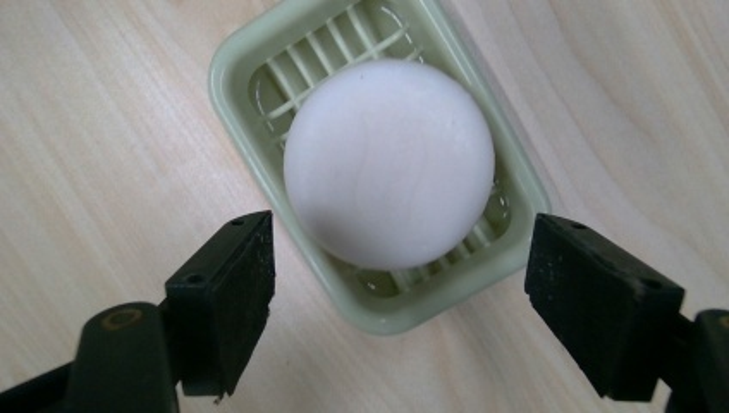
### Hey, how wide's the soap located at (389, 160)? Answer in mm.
around 63mm

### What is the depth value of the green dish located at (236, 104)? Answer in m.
around 0.131m

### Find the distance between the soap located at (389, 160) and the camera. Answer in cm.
around 10.8cm

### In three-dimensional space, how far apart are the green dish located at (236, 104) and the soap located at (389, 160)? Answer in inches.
around 2.4in

